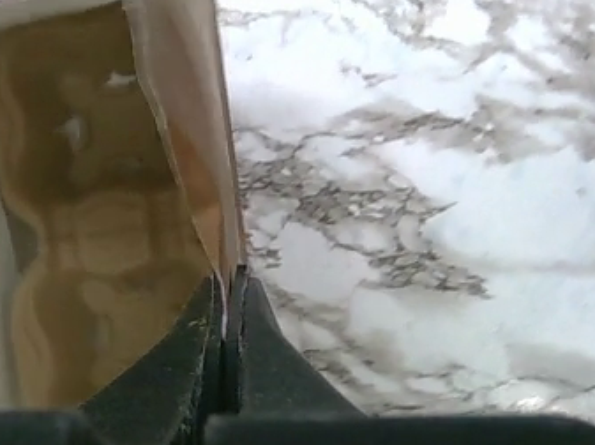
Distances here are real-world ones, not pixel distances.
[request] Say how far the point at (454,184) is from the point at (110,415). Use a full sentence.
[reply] The distance separating the point at (454,184) and the point at (110,415) is roughly 36.3 cm.
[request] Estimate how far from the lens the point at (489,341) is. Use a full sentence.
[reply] The point at (489,341) has a depth from the camera of 39.6 cm.
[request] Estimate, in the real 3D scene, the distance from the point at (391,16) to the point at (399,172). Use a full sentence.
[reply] The real-world distance between the point at (391,16) and the point at (399,172) is approximately 10.7 cm.
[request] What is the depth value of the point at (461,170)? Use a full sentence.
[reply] Relative to the camera, the point at (461,170) sits at a depth of 42.2 cm.
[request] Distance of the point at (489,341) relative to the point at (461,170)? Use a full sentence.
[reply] The real-world distance between the point at (461,170) and the point at (489,341) is approximately 10.2 cm.
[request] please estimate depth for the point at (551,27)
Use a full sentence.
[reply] Judging by eye, the point at (551,27) is 43.7 cm from the camera.
